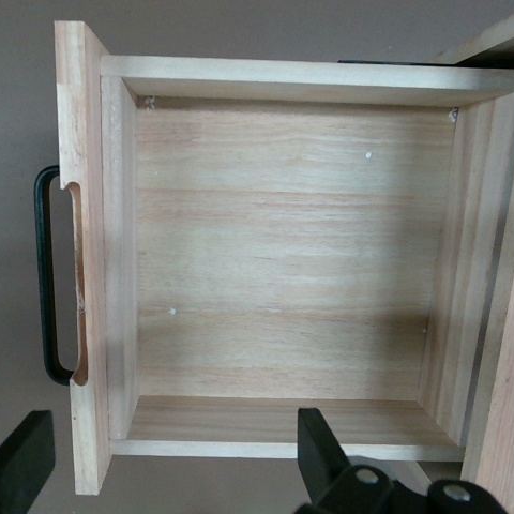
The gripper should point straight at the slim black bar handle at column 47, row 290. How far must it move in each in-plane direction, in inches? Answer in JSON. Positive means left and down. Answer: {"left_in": 4.1, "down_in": -0.3}
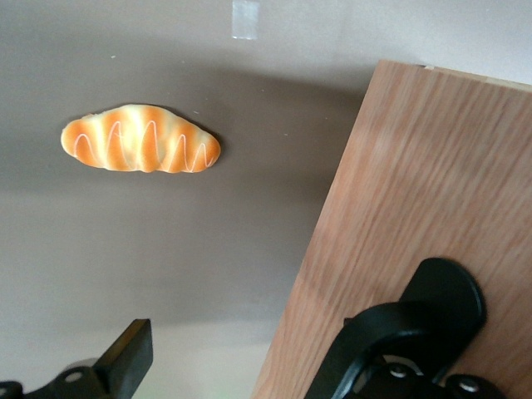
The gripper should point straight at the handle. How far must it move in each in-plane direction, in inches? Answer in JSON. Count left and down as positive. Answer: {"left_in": -3.0, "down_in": -1.1}
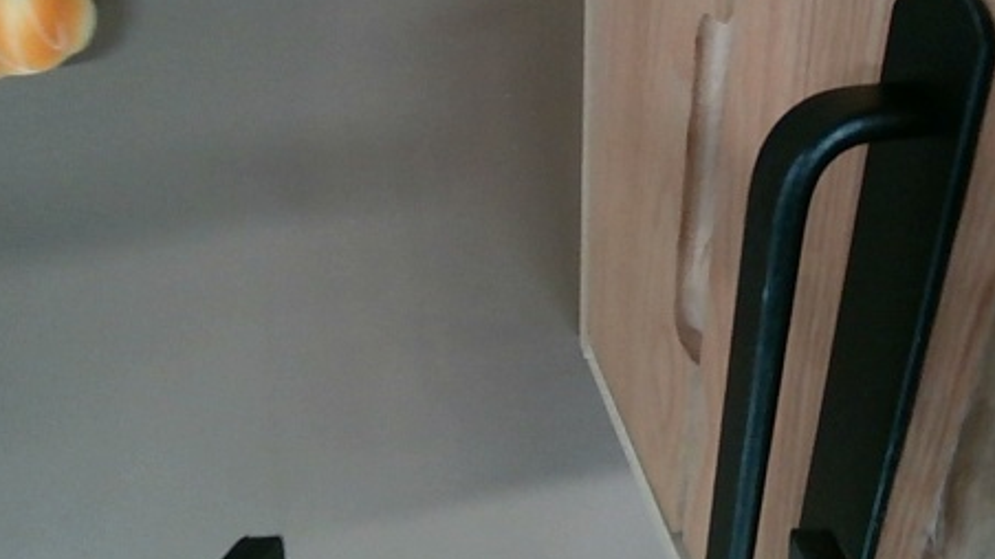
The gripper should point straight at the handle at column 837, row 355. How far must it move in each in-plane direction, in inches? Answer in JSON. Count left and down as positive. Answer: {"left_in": -2.7, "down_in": -0.7}
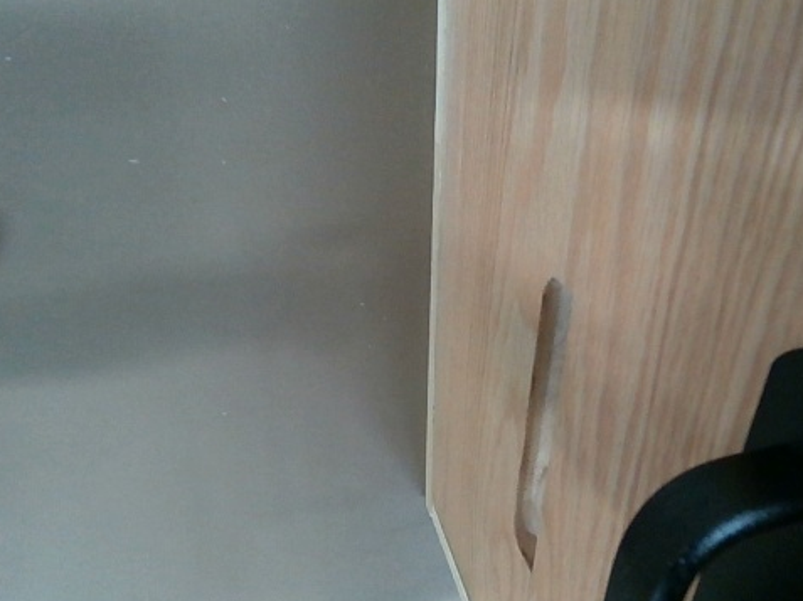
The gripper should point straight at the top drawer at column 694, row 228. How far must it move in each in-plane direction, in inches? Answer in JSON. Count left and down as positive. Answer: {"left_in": -2.4, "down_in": -3.4}
